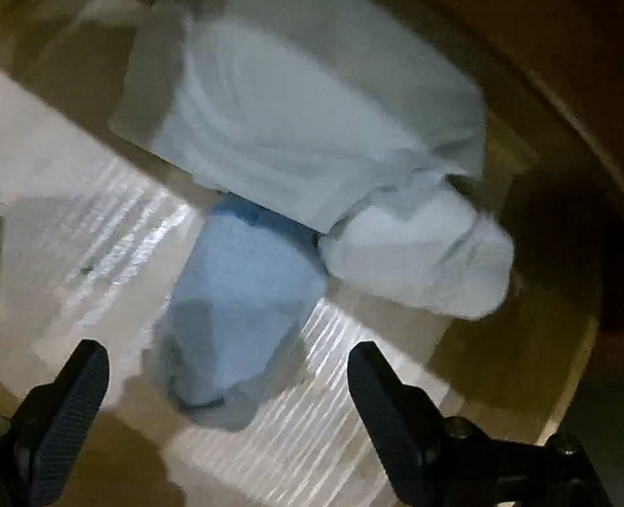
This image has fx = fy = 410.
[request] Which would the camera see as farther away: the surface at (418, 293) or the large pale folded cloth located at (300, 97)? Tell me briefly.
[reply] The surface at (418, 293).
[request] Farther one, the surface at (178, 121) or the surface at (347, 320)? Tell me briefly.
[reply] The surface at (347, 320).
[request] How far is the light blue folded garment located at (241, 301) from where the picture was taken? Answer in a sentence.
[reply] I'd say 6.4 in.
[request] Along the viewing direction, how far away is the surface at (382, 26)? Answer in a sentence.
[reply] It's 5.2 in away.
[request] Between the surface at (22, 430) and the surface at (294, 253), which is at greater depth? Tell me briefly.
[reply] the surface at (294, 253)
[request] Where along the depth axis is the surface at (123, 255), counting from the camera? Answer in a sentence.
[reply] The surface at (123, 255) sits about 6.9 in away.
